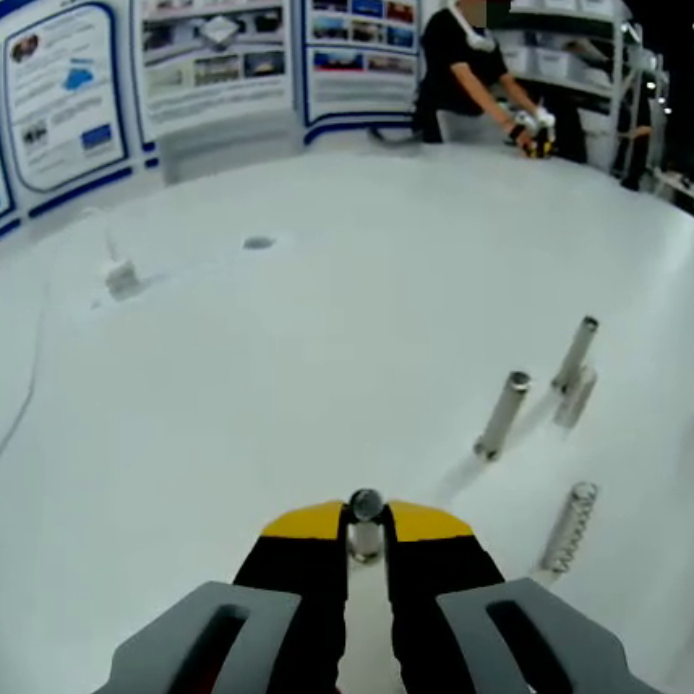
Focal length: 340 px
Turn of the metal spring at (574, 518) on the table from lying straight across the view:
50°
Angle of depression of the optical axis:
41°
